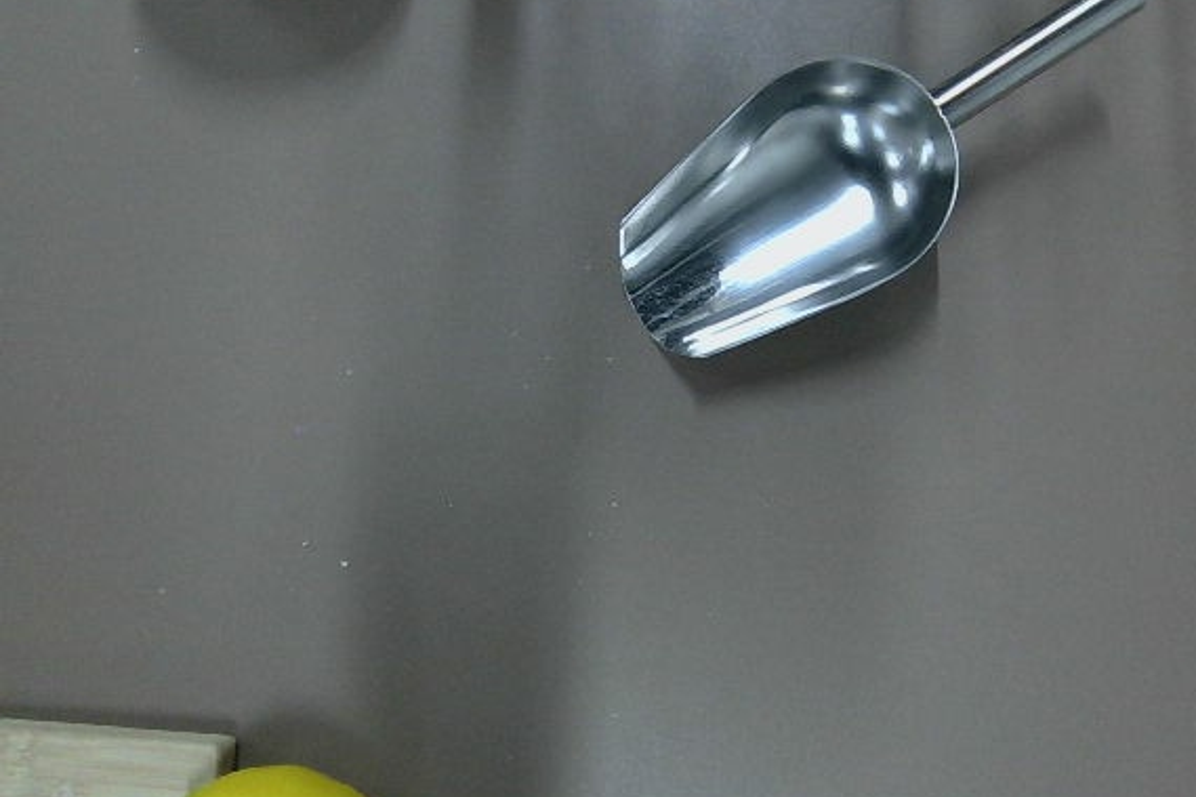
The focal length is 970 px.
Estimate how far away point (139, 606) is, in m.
0.415
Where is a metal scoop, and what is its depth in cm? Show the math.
Location: (820, 190)
Edges: (849, 59), (932, 245)
Span in pixels = √((932 - 849)² + (245 - 59)²) = 204 px
Real span ≈ 8.4 cm
Depth = focal length × real span / span in pixels = 970 × 8.4 / 204 = 39.9 cm
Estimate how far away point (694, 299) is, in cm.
40.8
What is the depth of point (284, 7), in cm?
45.6
